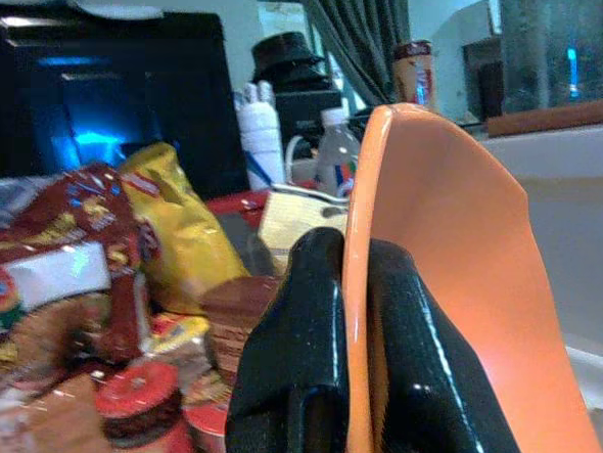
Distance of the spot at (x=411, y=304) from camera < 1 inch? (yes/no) No
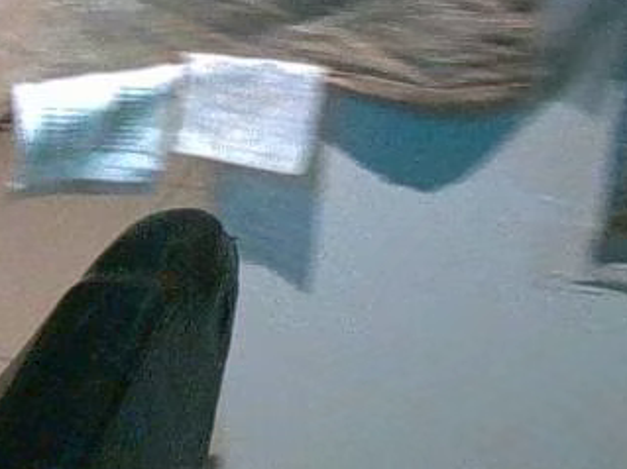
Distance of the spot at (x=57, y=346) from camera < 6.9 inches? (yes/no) Yes
